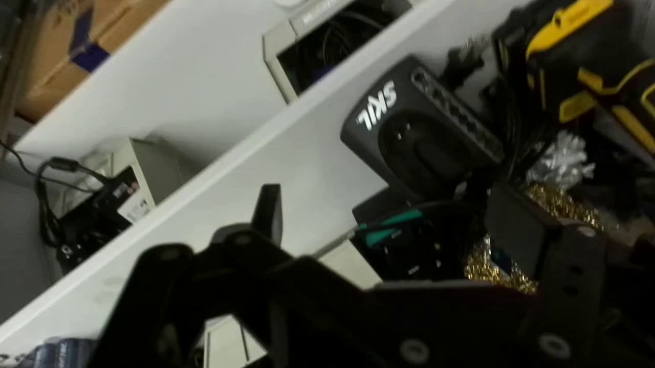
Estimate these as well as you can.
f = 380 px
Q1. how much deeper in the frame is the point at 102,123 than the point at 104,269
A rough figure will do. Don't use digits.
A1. Twenty-three centimetres

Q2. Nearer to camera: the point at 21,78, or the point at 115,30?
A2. The point at 115,30

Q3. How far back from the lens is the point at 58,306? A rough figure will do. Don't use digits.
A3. Thirty-five centimetres

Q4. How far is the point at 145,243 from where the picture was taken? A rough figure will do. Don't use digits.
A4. Thirty-two centimetres

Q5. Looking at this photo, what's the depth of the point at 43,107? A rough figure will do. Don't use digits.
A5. Sixty-one centimetres

